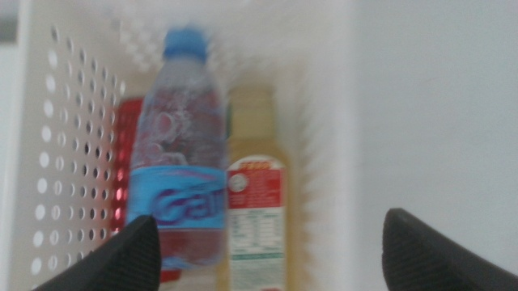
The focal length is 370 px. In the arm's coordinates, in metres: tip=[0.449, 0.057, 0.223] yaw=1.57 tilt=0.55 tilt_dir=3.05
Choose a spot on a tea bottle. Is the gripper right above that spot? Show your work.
Tea bottle: pixel (258, 201)
Spot straight below the gripper: (257, 226)
Gap right in the image ~ 0.001 m
Gap up in the image ~ 0.017 m
Image right, in the arm's axes = (cos(yaw), sin(yaw)) = (cos(1.57), sin(1.57)) = (0.001, 1.000)
Image up, in the arm's axes = (-sin(yaw), cos(yaw)) = (-1.000, 0.001)
Move = gap right * image right + gap up * image up = 0.001 * (0.001, 1.000) + 0.017 * (-1.000, 0.001) = (-0.017, 0.001) m
Target = tip + move = (0.449, 0.057) + (-0.017, 0.001) = (0.432, 0.058) m
Length of the move = sqrt((-0.017)**2 + 0.001**2) = 0.017 m
Lined up (within 0.02 m)? 0.017 < 0.02, so yes
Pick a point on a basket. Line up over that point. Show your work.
Basket: pixel (48, 162)
Spot straight below the gripper: (257, 226)
Gap right in the image ~ -0.125 m
Gap up in the image ~ 0.043 m
Image right, in the arm's axes = (cos(yaw), sin(yaw)) = (cos(1.57), sin(1.57)) = (0.001, 1.000)
Image up, in the arm's axes = (-sin(yaw), cos(yaw)) = (-1.000, 0.001)
Move = gap right * image right + gap up * image up = -0.125 * (0.001, 1.000) + 0.043 * (-1.000, 0.001) = (-0.043, -0.125) m
Target = tip + move = (0.449, 0.057) + (-0.043, -0.125) = (0.406, -0.068) m
Length of the move = sqrt((-0.043)**2 + (-0.125)**2) = 0.132 m
Lined up to begin with (within 0.02 m)? 0.132 >= 0.02, so no
